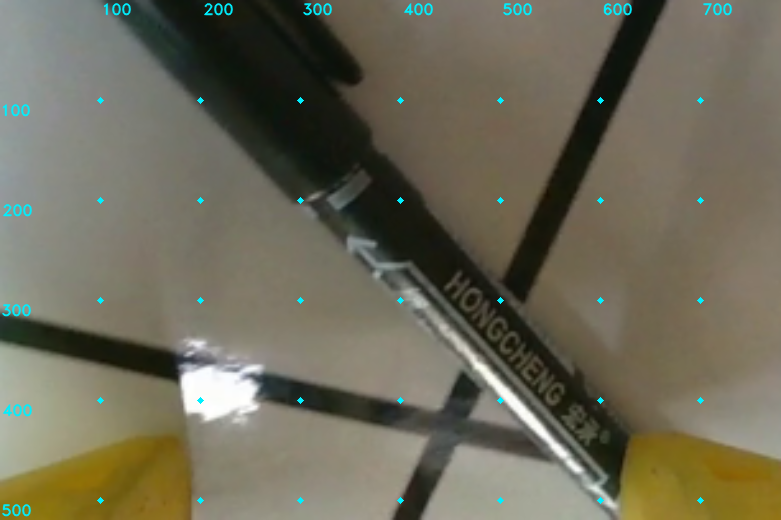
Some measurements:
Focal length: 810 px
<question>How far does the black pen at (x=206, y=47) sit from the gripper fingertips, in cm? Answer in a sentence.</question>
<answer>The distance from the fingertips to the black pen at (x=206, y=47) is 5.4 centimetres.</answer>
